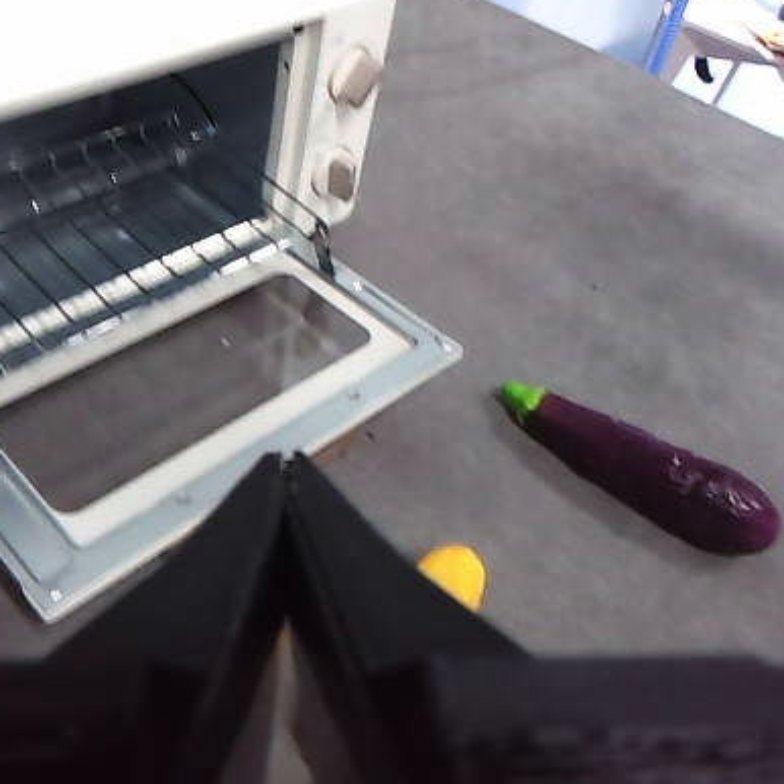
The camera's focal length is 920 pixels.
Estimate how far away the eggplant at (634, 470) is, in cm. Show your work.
Actual size ≈ 4.0 cm
Edge pixels: (621, 498), (652, 436)
Apparent size = √((652 − 621)² + (498 − 436)²) = 69 px
Distance from the camera = focal length × actual size / apparent size = 920 × 4.0 / 69 = 53.3 cm
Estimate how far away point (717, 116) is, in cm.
94.1
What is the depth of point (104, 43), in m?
0.471
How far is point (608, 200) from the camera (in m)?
0.800
